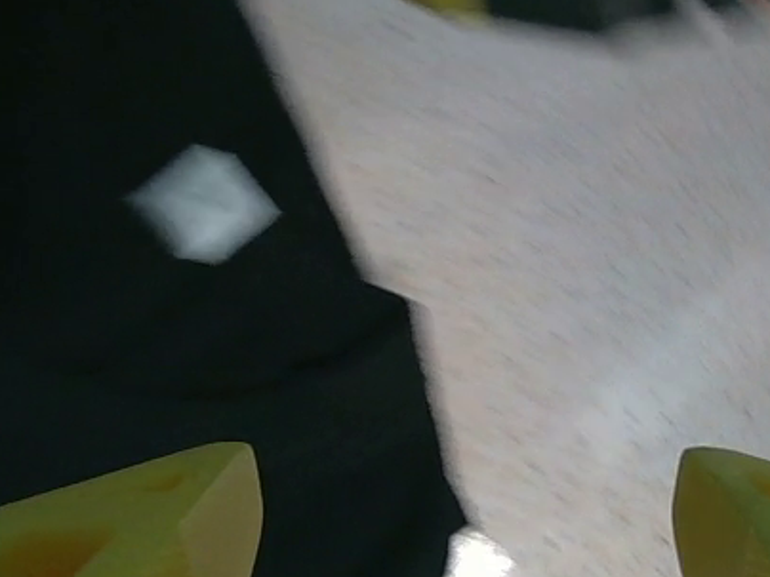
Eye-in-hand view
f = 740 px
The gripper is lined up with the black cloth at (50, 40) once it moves 0.124 m to the left and 0.019 m up.
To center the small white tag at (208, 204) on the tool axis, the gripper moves 0.084 m to the left and 0.034 m down.
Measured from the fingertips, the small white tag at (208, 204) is 0.171 m away.
